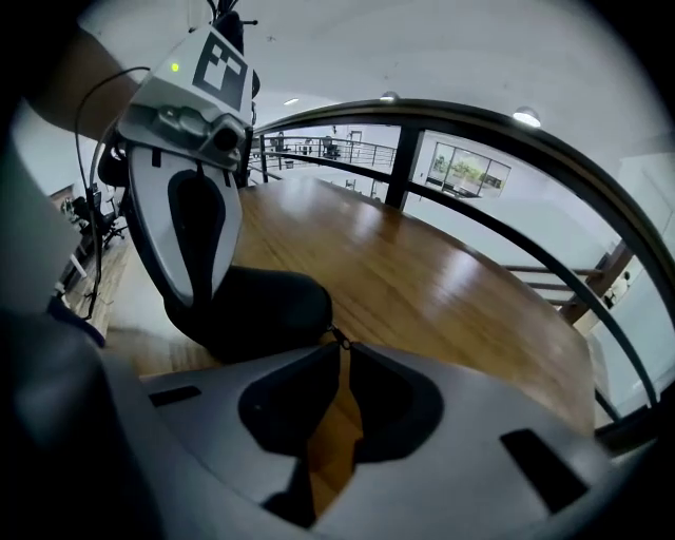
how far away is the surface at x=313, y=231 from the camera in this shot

10.8 inches

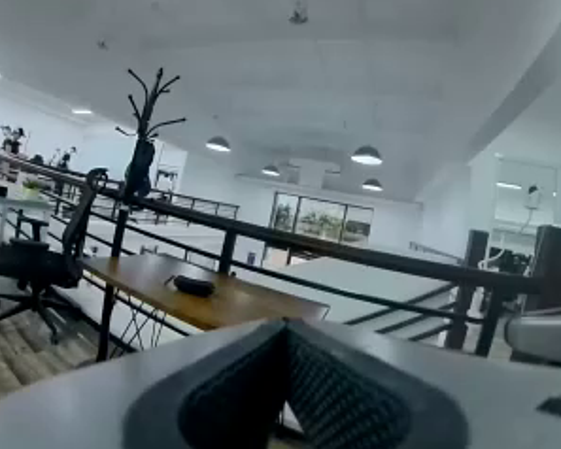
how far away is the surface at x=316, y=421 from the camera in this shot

3.6 inches

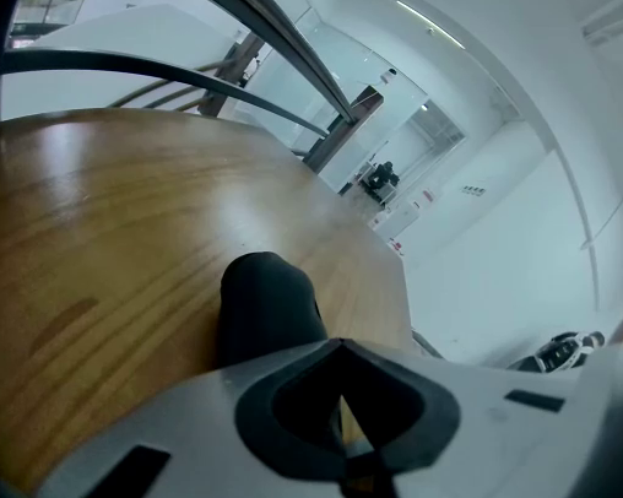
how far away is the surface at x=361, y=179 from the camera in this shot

188.0 inches

